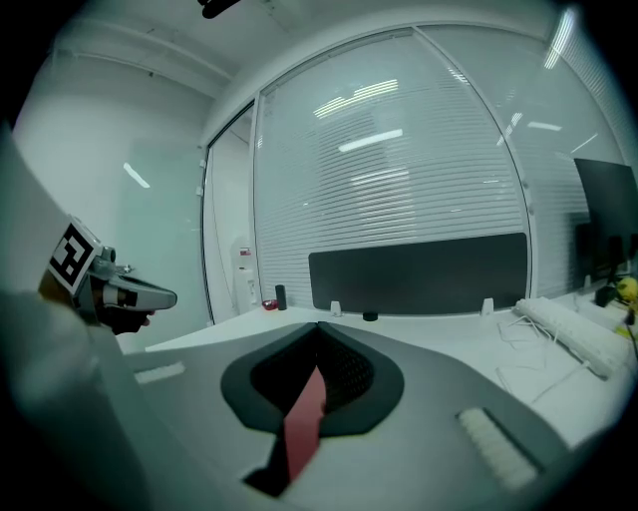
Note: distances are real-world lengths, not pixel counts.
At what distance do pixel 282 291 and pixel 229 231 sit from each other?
162.1cm

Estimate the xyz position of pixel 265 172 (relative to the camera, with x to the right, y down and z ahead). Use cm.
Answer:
(-31.3, -44.2, 78.7)

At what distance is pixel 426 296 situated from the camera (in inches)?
15.92

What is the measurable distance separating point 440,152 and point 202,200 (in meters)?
1.880

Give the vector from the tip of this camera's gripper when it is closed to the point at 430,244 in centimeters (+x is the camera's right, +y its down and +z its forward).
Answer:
(34.0, -6.8, 29.1)

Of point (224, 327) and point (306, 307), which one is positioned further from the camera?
point (306, 307)

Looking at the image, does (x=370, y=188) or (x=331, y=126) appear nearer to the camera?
(x=370, y=188)

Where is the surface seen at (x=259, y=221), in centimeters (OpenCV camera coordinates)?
(-34.1, -15.7, 81.2)

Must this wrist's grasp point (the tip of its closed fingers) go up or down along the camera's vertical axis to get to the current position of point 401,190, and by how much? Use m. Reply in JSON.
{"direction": "up", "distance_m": 0.256}

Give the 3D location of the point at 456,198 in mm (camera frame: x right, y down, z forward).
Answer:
(442, -165, 378)

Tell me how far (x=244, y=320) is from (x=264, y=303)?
0.487 ft

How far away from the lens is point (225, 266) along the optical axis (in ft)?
5.750

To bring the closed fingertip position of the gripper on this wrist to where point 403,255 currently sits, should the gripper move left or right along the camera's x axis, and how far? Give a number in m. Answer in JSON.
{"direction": "right", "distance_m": 0.268}

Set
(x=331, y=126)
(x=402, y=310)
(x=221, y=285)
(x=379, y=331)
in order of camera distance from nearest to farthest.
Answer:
(x=379, y=331)
(x=402, y=310)
(x=331, y=126)
(x=221, y=285)

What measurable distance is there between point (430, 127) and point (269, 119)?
92.8 cm

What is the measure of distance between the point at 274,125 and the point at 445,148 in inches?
35.82

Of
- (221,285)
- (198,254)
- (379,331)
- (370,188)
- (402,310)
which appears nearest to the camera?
(379,331)

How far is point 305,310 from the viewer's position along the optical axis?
0.632 meters

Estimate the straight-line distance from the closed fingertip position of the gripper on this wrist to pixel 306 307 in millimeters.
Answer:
602

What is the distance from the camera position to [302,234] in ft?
2.194

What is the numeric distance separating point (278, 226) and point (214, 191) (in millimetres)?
1596

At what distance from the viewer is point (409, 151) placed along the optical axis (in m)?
0.440

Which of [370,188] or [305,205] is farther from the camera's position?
[305,205]

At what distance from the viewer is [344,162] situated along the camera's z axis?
56.1cm

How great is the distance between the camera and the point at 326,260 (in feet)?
1.877

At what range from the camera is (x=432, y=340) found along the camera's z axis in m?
0.293

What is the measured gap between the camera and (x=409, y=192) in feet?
1.488
